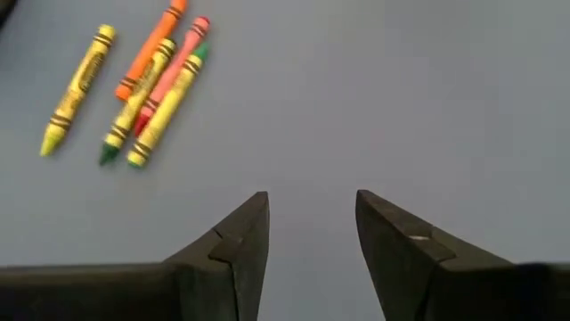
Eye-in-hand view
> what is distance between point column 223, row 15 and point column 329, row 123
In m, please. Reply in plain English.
The Euclidean distance from point column 223, row 15 to point column 329, row 123 measures 0.112 metres.
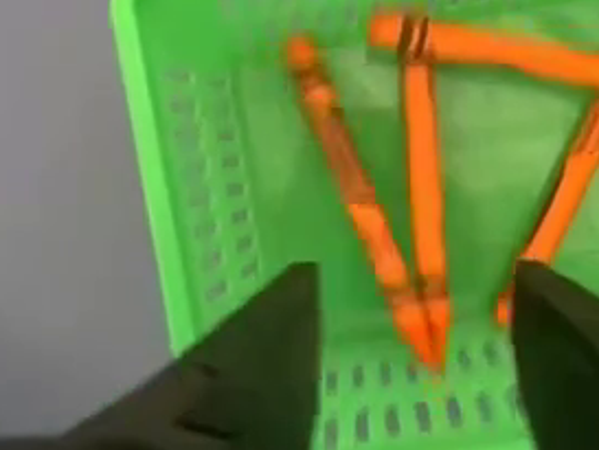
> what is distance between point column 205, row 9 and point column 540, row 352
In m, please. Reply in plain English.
The Euclidean distance from point column 205, row 9 to point column 540, row 352 measures 0.105 metres.
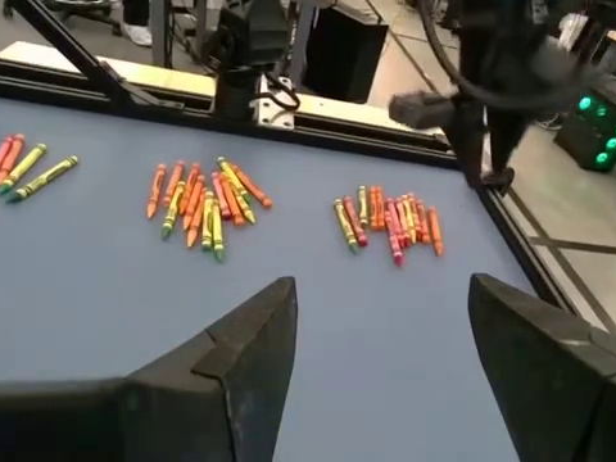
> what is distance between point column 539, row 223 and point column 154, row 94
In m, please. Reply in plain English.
The Euclidean distance from point column 539, row 223 to point column 154, row 94 measures 2.241 metres.
